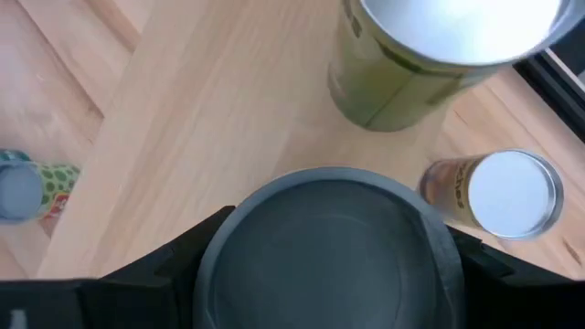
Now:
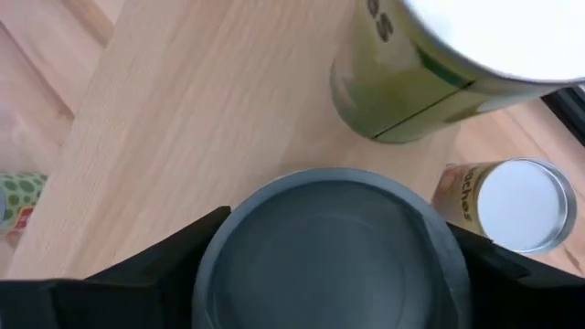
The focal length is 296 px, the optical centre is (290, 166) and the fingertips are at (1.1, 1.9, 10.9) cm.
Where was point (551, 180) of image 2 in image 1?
[539, 169]
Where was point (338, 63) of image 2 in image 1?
[333, 59]
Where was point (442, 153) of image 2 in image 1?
[430, 139]
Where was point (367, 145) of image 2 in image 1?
[361, 134]
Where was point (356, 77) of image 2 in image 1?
[344, 71]
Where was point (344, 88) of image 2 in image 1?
[337, 82]
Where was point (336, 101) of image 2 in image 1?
[333, 94]
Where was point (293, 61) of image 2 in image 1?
[296, 59]
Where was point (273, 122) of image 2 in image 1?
[277, 114]
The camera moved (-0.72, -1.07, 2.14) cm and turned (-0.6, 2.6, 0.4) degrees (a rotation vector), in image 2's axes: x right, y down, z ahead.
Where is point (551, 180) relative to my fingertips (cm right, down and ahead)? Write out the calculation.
Same point in image 1: (539, 169)
Lens distortion: small
With the camera's turn undone = (539, 169) rotated by (0.6, -2.6, -0.4) degrees = (517, 164)
Disparity in x = 517 - 551 = -34 px
Pixels from centre = 517 - 290 = 227 px
Depth = (focal length * move right - pixels from centre * move ahead) / disparity = (296 * (-0.72) - 227 * 2.14) / (-34) = (-213.12 - 485.78) / (-34) = -698.9 / (-34) = 20.6 cm
Right of the camera ≈ 18.4 cm
Down from the camera ≈ 1.0 cm
From the fingertips = (right, down, depth) - fingertips = (18.4, 1.0, 20.6) - (1.1, 1.9, 10.9) = (17.3, -0.9, 9.7) cm
Between the fingers? no
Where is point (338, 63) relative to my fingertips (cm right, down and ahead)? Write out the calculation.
Same point in image 1: (333, 59)
Lens distortion: small
With the camera's turn undone = (333, 59) rotated by (0.6, -2.6, -0.4) degrees = (319, 56)
Disparity in x = 319 - 338 = -19 px
Pixels from centre = 319 - 290 = 29 px
Depth = (focal length * move right - pixels from centre * move ahead) / disparity = (296 * (-0.72) - 29 * 2.14) / (-19) = (-213.12 - 62.06) / (-19) = -275.18 / (-19) = 14.5 cm
Right of the camera = (x - centre x) * depth / focal length = (338 - 290) * 14.5 / 296 = 2.4 cm
Down from the camera = (y - centre y) * depth / focal length = (63 - 166) * 14.5 / 296 = -5.0 cm
From the fingertips = (right, down, depth) - fingertips = (2.4, -5.0, 14.5) - (1.1, 1.9, 10.9) = (1.3, -6.9, 3.6) cm
Between the fingers? no
